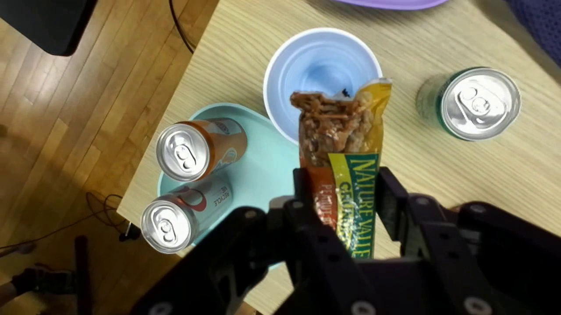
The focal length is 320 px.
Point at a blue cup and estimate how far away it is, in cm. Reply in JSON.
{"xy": [324, 61], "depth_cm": 28.3}
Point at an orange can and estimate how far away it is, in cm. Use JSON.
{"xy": [201, 145], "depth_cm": 28.5}
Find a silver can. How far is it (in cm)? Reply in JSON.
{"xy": [468, 99], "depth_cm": 24.4}
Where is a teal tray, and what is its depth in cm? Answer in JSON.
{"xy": [257, 175], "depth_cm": 39.7}
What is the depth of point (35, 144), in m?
1.353
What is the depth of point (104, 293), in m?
1.436
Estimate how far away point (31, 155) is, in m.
1.369
